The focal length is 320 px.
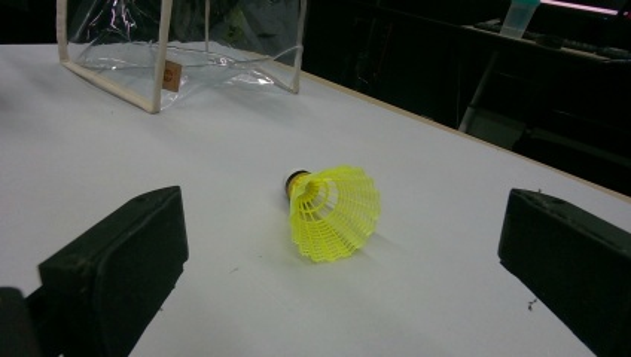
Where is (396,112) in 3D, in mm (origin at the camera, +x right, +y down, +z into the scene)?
(128, -103, 507)

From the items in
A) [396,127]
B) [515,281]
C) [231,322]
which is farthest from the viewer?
[396,127]

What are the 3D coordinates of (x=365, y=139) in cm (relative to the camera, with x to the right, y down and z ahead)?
(6.1, -4.7, 39.2)

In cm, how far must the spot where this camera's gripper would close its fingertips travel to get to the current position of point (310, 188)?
13.3

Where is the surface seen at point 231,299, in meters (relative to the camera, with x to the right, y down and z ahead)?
(-0.046, 0.067, 0.177)

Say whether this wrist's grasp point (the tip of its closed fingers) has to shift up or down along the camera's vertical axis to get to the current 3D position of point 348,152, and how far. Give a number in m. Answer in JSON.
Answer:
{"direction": "up", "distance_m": 0.034}

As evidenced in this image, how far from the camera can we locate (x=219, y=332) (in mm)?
160

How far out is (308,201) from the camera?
0.817ft

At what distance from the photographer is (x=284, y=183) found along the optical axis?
280 millimetres

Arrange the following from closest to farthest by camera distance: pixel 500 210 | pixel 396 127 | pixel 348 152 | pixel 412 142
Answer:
pixel 500 210
pixel 348 152
pixel 412 142
pixel 396 127

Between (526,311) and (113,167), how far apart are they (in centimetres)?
31.6

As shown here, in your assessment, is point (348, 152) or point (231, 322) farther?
point (348, 152)

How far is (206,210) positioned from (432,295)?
164 millimetres

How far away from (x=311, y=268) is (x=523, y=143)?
40.91 inches

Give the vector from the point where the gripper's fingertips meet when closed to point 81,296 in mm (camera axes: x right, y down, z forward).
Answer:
(-47, 13, -60)

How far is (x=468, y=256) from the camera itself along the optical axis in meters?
0.241

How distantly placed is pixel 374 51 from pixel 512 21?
0.897 meters

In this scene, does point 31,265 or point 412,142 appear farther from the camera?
point 412,142

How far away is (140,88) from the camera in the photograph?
0.394 meters

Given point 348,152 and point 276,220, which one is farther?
point 348,152

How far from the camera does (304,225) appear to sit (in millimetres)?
233

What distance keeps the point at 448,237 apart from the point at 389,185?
7.5cm

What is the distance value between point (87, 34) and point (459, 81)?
1.635 meters

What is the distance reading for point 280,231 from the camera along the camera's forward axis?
0.753 feet

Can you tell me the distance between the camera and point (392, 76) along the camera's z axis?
6.305 ft

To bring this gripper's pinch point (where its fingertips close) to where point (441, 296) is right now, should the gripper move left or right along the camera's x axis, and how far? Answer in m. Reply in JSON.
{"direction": "right", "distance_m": 0.071}

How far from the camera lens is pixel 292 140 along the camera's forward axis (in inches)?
14.03
